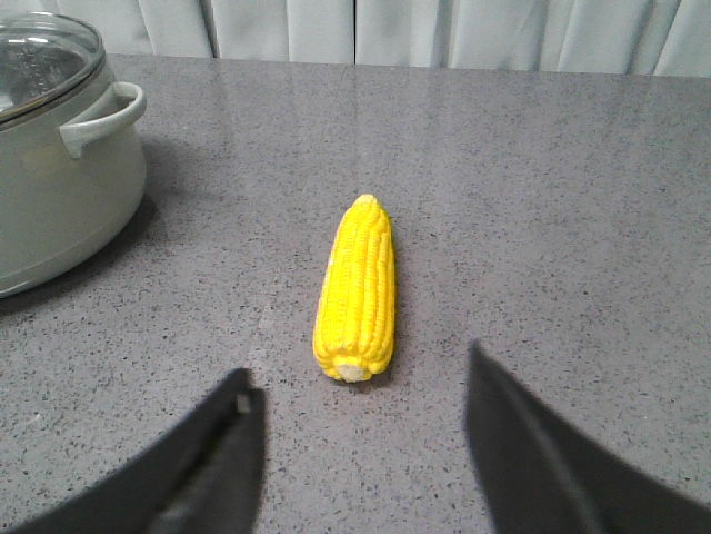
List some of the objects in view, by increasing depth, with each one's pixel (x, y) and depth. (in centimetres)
1. yellow corn cob: [353, 330], 32.9 cm
2. gray cooking pot: [72, 164], 37.9 cm

